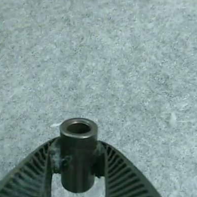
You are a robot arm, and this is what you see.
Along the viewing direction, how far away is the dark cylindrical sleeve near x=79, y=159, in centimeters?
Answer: Somewhere near 11.0 cm.
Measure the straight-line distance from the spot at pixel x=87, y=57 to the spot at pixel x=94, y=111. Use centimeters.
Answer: Straight line: 6.6 cm.
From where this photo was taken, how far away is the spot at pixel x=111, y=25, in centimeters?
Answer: I'd say 27.0 cm.
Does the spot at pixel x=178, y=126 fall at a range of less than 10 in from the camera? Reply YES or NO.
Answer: YES
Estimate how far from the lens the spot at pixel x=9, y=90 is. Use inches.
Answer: It's 9.5 in away.
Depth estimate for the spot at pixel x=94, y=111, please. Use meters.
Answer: 0.225 m or so.
